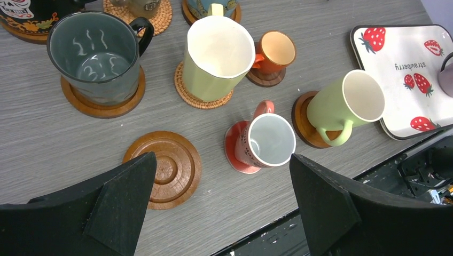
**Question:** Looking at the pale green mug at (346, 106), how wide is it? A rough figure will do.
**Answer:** 7 cm

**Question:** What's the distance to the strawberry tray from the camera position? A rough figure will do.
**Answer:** 55 cm

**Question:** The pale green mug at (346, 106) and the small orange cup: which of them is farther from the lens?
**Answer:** the small orange cup

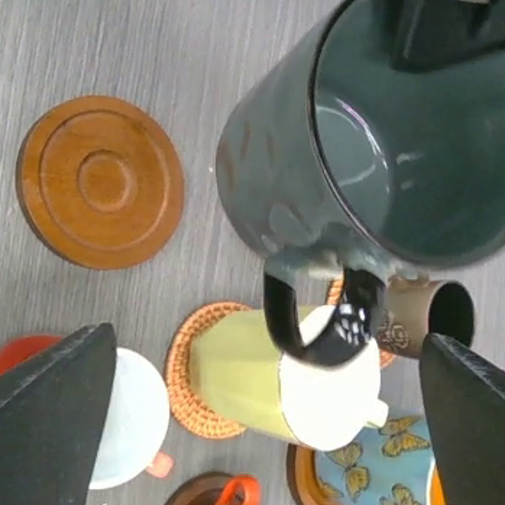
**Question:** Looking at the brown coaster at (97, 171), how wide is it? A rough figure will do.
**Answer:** 11 cm

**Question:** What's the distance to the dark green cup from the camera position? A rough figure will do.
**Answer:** 26 cm

